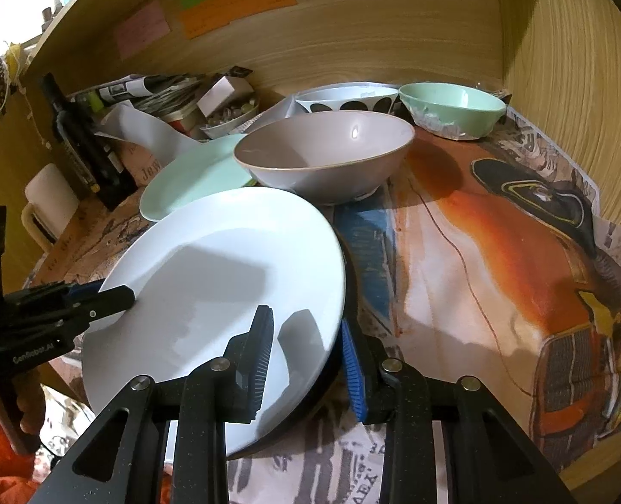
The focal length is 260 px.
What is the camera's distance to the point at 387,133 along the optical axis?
8.85 inches

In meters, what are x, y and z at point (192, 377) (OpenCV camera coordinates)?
(-0.036, 0.039, 0.069)

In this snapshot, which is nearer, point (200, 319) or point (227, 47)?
point (200, 319)

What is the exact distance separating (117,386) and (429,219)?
0.818 feet

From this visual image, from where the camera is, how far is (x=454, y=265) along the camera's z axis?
0.152 metres

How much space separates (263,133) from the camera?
0.252m

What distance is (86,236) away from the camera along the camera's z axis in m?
0.345

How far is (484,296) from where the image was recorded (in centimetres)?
13.2

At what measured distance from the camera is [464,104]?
28.8 cm

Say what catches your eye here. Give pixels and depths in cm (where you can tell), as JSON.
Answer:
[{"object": "mint plate", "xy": [190, 177], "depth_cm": 33.1}, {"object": "mint bowl", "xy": [451, 108], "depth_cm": 21.9}, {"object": "white plate", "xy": [224, 258], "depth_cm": 18.2}, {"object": "white mug", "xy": [50, 198]}, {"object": "grey-pink bowl", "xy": [322, 155], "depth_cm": 27.2}, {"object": "black-dotted white bowl", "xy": [348, 99], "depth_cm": 26.2}]

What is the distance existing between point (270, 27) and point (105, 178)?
35.9 cm

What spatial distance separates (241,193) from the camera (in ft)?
0.628

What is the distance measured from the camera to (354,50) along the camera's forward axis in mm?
316

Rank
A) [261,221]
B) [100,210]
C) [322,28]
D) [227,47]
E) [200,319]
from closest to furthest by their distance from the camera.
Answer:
[200,319]
[261,221]
[322,28]
[227,47]
[100,210]

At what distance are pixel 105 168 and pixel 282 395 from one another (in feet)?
1.412

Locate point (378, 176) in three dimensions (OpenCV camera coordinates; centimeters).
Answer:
(4.7, -5.2, 17.5)

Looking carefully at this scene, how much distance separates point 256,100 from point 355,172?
31.3cm

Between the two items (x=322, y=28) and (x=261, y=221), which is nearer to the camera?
(x=261, y=221)
